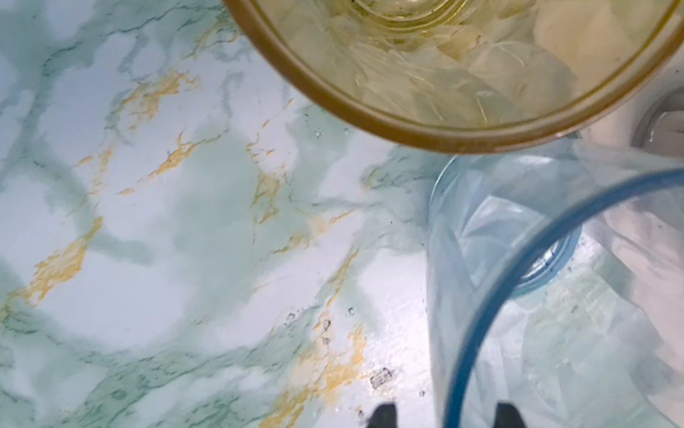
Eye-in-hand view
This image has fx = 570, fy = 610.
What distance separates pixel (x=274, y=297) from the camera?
0.239 meters
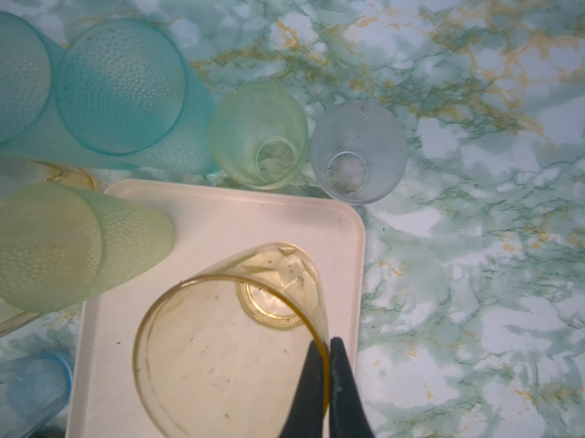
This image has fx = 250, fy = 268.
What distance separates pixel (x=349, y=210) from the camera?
0.243 meters
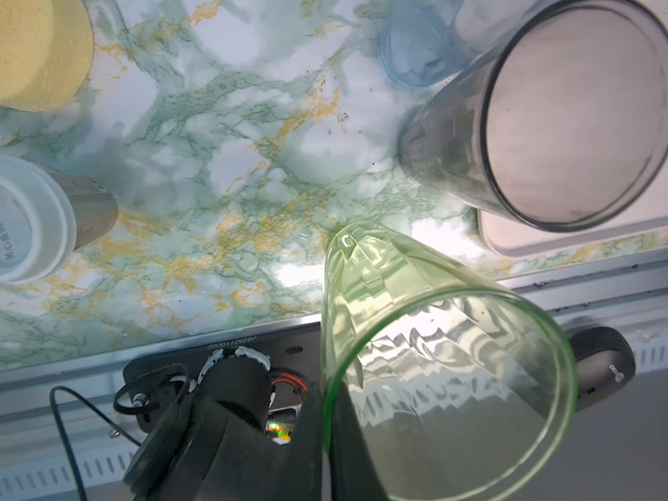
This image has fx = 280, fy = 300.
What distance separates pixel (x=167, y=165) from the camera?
0.226 meters
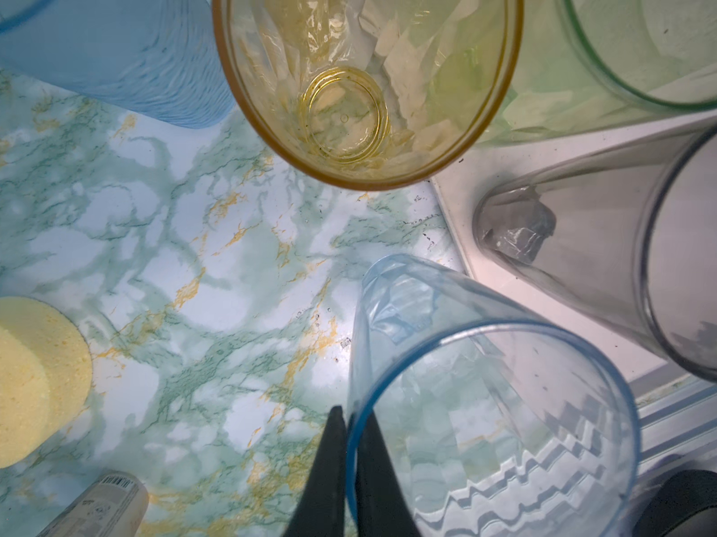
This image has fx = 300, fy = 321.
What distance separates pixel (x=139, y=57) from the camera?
0.106 meters
